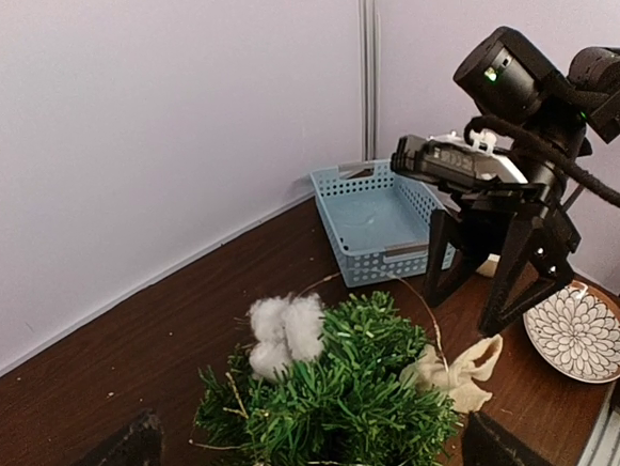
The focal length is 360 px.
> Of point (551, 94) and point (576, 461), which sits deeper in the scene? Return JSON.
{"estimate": "point (576, 461)"}
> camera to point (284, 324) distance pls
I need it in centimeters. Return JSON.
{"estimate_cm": 22.6}
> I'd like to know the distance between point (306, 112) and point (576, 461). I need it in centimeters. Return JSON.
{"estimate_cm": 78.9}
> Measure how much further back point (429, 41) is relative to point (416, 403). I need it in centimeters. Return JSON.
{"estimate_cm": 48.9}
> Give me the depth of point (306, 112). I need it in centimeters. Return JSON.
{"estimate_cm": 75.7}
